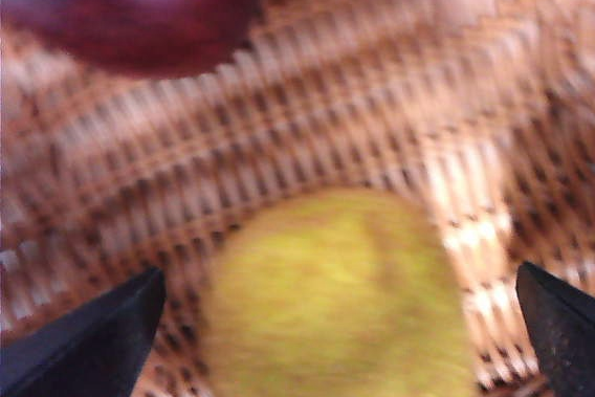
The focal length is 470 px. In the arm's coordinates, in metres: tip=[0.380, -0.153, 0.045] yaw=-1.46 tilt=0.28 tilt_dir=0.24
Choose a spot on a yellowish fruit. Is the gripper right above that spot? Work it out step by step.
Yellowish fruit: pixel (340, 305)
Where the gripper would land: (346, 278)
Error right in the image ~ 0.000 m
Error up in the image ~ 0.007 m (as if seen from straight overhead; perspective puts the point's pixel below the landing spot)
Image right, in the arm's axes = (cos(yaw), sin(yaw)) = (cos(-1.46), sin(-1.46)) = (0.111, -0.994)
Image up, in the arm's axes = (-sin(yaw), cos(yaw)) = (0.994, 0.111)
Move = error right * image right + error up * image up = 0.000 * (0.111, -0.994) + 0.007 * (0.994, 0.111) = (0.007, 0.001) m
Target = tip + move = (0.380, -0.153) + (0.007, 0.001) = (0.387, -0.152) m
Distance to move = sqrt(0.007**2 + 0.001**2) = 0.007 m
Lined up (within 0.02 m)? 0.007 < 0.02, so yes
